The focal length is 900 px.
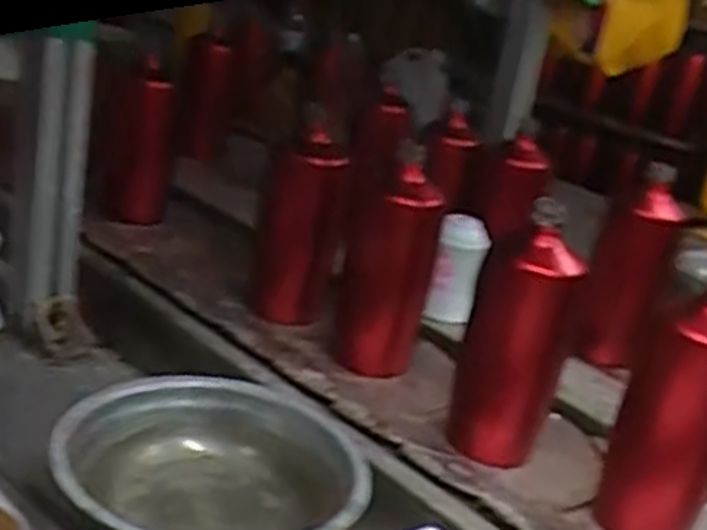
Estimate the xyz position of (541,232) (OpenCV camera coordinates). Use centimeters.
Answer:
(14.1, -2.5, 67.3)

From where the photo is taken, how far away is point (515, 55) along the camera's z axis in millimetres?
1245

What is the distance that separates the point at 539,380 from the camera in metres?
0.715

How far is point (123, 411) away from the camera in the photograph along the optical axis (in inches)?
26.38

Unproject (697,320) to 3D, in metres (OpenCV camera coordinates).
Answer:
(0.236, 0.038, 0.609)

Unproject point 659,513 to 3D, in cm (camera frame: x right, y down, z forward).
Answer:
(22.1, 17.9, 64.2)

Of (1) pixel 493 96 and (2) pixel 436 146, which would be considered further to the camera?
(1) pixel 493 96

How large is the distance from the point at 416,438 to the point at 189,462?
0.182 m

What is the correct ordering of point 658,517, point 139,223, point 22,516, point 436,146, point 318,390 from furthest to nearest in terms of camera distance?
point 139,223 > point 436,146 > point 318,390 > point 658,517 > point 22,516

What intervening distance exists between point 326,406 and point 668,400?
29.0cm

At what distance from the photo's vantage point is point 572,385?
0.826 meters

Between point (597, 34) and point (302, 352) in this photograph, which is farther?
point (597, 34)

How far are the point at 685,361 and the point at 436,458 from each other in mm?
201

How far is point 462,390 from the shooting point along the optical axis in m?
0.704

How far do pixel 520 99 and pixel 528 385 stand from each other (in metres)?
0.634

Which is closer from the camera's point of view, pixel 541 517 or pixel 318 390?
pixel 541 517

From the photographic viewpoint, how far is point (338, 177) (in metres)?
0.867

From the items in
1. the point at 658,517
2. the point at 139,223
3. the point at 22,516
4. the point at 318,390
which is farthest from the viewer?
the point at 139,223

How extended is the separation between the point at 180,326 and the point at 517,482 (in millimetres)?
355

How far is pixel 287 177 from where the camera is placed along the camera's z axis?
83.4 centimetres

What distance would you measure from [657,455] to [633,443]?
0.058ft

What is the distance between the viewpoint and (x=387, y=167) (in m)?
0.903

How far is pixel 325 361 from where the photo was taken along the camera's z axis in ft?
2.859
